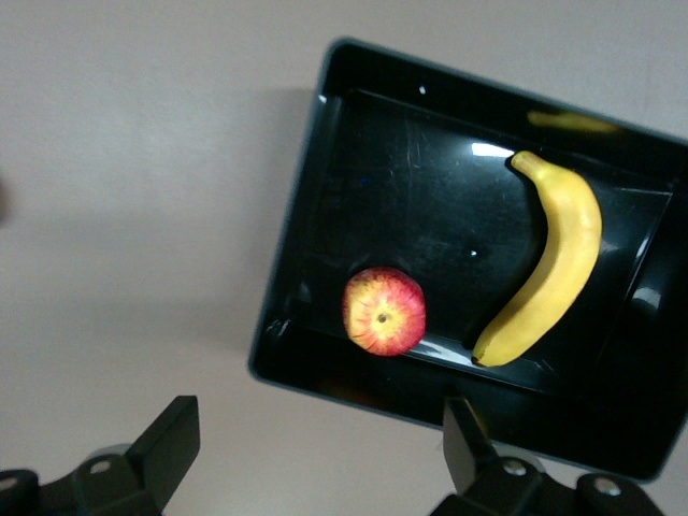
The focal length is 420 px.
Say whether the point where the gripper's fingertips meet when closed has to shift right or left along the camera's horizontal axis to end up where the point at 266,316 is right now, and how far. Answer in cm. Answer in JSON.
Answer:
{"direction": "left", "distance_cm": 4.8}

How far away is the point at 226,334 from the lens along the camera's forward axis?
1.340 feet

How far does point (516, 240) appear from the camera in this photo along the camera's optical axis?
37.7 centimetres

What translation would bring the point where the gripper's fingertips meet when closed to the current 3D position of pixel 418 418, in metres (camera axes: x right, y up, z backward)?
(0.064, -0.056, -0.151)

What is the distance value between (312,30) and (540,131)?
204mm

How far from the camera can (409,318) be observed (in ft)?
1.080

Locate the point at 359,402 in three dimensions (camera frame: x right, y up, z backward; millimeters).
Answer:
(9, -105, -313)

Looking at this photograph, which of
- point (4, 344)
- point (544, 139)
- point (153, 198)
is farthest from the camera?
point (4, 344)

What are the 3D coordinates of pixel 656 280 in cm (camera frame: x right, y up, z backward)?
(26.8, -1.5, -35.8)

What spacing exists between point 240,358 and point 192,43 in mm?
290

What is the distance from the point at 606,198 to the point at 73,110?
0.480 metres

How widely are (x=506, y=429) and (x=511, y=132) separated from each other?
9.70 inches

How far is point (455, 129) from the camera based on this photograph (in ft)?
1.177

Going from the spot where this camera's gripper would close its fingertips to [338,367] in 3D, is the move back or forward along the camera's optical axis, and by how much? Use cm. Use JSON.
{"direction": "forward", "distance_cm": 19.3}

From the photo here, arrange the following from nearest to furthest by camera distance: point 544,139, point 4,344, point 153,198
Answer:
point 544,139 < point 153,198 < point 4,344

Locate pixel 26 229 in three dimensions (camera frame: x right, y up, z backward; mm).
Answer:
(-305, 32, -392)

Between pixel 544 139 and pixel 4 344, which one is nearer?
pixel 544 139

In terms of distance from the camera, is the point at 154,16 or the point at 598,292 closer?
the point at 154,16

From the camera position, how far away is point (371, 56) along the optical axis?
0.268 m

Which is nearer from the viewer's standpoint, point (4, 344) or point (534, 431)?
point (534, 431)

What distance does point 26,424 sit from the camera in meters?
0.438

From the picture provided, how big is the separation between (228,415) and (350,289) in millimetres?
203

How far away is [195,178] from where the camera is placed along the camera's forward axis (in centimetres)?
37.6

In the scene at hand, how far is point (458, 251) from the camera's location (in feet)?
1.252

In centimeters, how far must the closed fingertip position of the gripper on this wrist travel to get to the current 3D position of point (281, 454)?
31.0

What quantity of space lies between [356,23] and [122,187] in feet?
0.832

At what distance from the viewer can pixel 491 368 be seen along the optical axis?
0.404 meters
